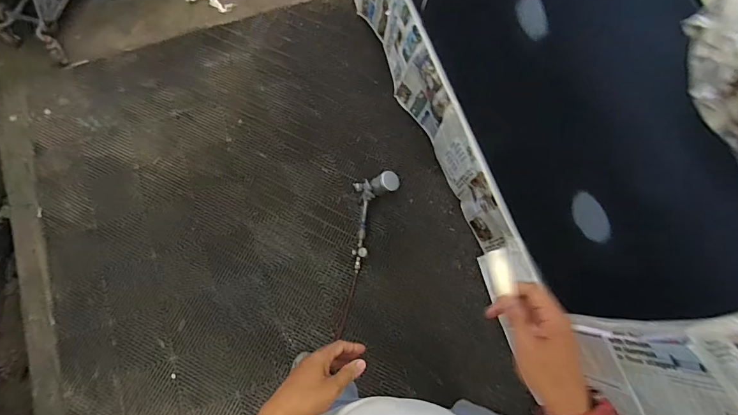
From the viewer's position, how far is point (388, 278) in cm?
155.0

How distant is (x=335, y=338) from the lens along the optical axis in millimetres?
1468

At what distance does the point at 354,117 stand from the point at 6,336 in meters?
1.83

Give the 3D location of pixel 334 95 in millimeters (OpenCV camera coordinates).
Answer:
(-157, -510, 1754)

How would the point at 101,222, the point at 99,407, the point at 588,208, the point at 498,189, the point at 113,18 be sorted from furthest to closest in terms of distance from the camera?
the point at 113,18 → the point at 101,222 → the point at 99,407 → the point at 498,189 → the point at 588,208

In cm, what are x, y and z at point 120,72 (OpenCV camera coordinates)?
(-113.9, -61.5, 175.2)

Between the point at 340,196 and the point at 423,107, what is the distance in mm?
497

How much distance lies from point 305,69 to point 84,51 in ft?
3.47

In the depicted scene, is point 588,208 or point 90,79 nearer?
point 588,208

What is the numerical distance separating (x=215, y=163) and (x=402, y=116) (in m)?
0.85

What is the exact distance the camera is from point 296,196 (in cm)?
163.4

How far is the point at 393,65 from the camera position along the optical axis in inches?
65.46

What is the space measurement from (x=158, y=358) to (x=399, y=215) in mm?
1095

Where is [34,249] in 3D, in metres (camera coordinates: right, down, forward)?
(-1.387, 0.176, 1.572)

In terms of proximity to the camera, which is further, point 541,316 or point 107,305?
point 107,305

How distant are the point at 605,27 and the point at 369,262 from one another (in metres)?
1.10

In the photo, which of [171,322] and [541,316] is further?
[171,322]

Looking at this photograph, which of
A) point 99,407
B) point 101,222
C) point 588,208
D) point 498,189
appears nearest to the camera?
point 588,208

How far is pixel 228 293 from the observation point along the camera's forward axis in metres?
1.53

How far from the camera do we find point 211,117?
5.639 ft

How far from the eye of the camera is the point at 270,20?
72.20 inches

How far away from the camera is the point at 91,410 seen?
1401mm

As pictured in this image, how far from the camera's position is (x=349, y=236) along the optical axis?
1553mm
